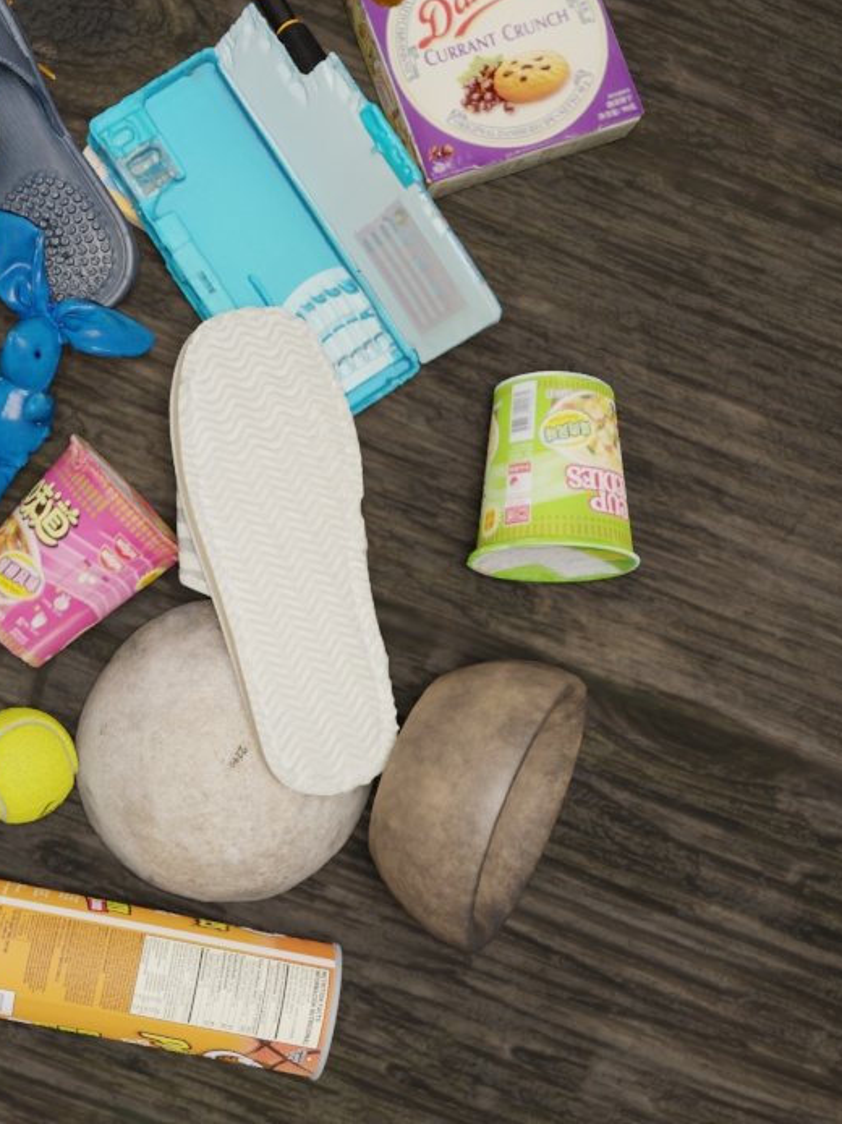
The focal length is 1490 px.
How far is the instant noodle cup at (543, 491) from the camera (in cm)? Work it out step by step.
Edge pixels: (553, 371), (553, 583)
True size parallel to the image plane ≈ 12.5 cm
Apparent size = 583 - 371 = 212 px
Depth = focal length × true size / apparent size = 1490 × 12.5 / 212 = 87.9 cm
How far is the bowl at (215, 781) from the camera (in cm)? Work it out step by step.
Edge pixels: (116, 650), (310, 877)
True size parallel to the image plane ≈ 17.1 cm
Apparent size = √((310 - 116)² + (877 - 650)²) = 299 px
Depth = focal length × true size / apparent size = 1490 × 17.1 / 299 = 85.2 cm
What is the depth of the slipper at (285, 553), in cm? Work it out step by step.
Edge pixels: (245, 308), (312, 796)
True size parallel to the image plane ≈ 27.3 cm
Apparent size = √((312 - 245)² + (796 - 308)²) = 493 px
Depth = focal length × true size / apparent size = 1490 × 27.3 / 493 = 82.5 cm
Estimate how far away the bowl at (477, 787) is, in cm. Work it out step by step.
Edge pixels: (535, 662), (427, 932)
True size parallel to the image plane ≈ 16.1 cm
Apparent size = √((535 - 427)² + (932 - 662)²) = 291 px
Depth = focal length × true size / apparent size = 1490 × 16.1 / 291 = 82.4 cm
